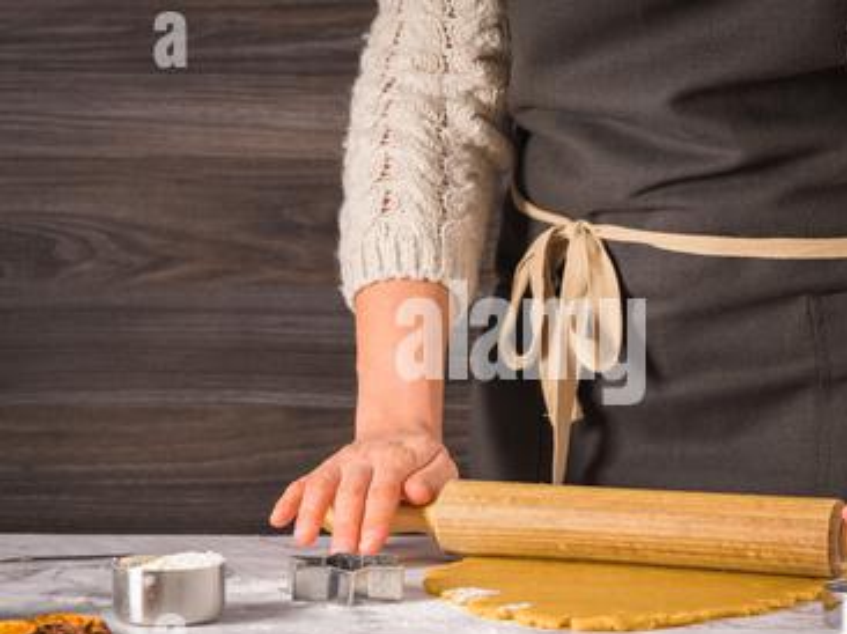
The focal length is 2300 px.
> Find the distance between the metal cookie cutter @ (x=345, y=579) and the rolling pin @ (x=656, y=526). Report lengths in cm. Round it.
Just about 21 centimetres.
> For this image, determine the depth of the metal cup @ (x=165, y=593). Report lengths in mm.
Maybe 1324 millimetres.
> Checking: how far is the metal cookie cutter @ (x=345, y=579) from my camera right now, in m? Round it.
Close to 1.38 metres.
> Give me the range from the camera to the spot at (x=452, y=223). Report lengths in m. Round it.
Approximately 1.76 metres.
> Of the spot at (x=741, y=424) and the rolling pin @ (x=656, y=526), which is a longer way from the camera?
The spot at (x=741, y=424) is more distant.
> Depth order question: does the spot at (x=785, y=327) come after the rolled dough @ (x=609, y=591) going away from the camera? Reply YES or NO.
YES.
